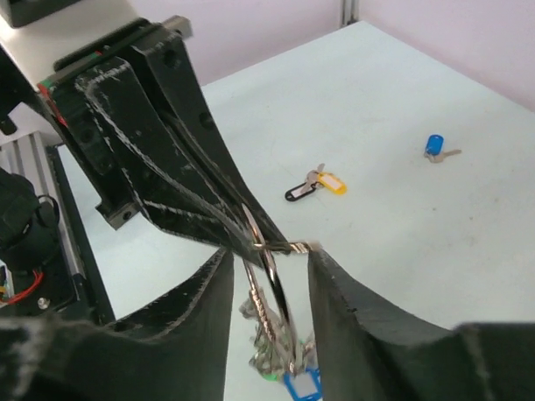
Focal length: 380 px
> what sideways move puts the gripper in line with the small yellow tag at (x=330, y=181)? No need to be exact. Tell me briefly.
Should be 8 centimeters to the right.
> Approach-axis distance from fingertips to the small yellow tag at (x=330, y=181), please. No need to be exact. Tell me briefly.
Looks like 30 centimeters.
